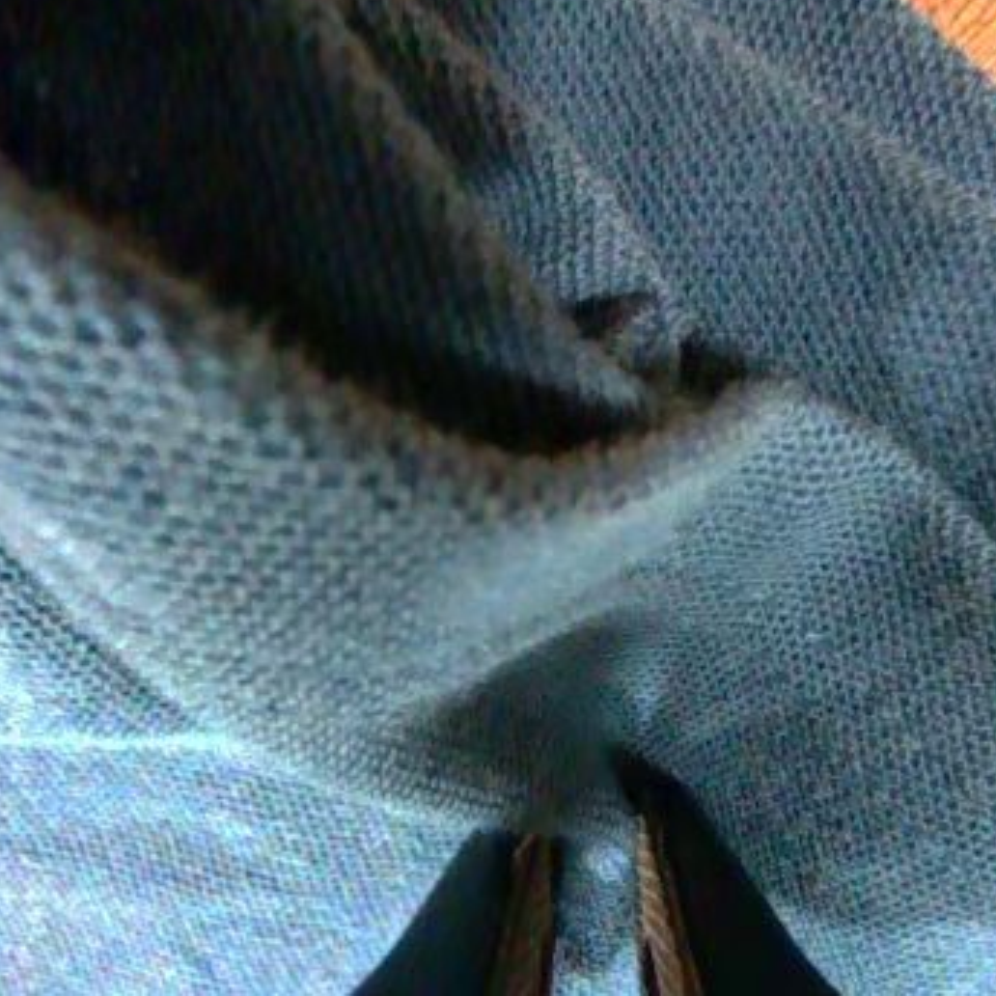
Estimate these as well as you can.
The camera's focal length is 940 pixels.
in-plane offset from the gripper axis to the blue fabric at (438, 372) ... 0.013 m to the left; 0.049 m up
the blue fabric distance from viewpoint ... 0.070 m
